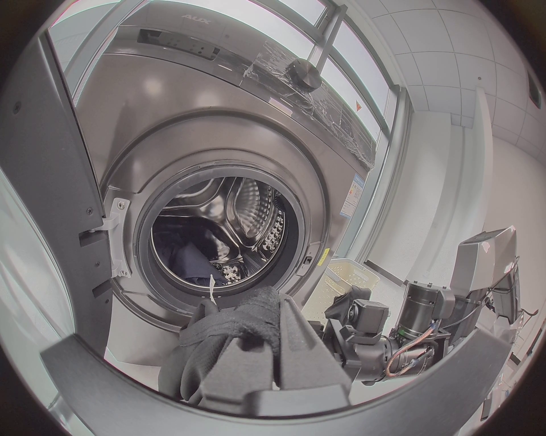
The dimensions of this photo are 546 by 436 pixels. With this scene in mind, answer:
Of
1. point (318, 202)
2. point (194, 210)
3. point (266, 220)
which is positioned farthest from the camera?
point (266, 220)

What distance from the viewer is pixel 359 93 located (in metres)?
1.170

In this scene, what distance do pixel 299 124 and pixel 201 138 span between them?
0.149 meters

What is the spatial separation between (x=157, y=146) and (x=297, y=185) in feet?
0.740

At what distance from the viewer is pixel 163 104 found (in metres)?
0.121

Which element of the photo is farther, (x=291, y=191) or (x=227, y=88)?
(x=291, y=191)

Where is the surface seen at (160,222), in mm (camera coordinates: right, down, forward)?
(-372, 16, 415)

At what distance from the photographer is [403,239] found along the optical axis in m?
1.711

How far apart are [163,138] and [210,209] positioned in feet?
1.109

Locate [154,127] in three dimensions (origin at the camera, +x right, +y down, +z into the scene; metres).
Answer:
(-0.142, -0.108, 0.129)

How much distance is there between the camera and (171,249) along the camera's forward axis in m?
0.412

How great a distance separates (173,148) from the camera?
155 mm

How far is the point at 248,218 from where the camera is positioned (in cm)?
57.0

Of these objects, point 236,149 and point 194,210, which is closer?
point 236,149

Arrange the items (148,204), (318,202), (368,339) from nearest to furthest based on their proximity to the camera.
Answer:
1. (368,339)
2. (148,204)
3. (318,202)

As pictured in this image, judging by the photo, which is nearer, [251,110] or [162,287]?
[251,110]

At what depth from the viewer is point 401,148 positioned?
153.3 centimetres

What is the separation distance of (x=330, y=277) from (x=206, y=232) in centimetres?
55.6

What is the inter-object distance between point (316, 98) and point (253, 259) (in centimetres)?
51.6

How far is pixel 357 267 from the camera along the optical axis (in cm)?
83.4

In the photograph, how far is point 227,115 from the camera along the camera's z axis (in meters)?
0.168

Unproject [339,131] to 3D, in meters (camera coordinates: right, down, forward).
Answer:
(0.129, -0.167, 0.246)

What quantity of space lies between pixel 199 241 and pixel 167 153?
41.6 centimetres
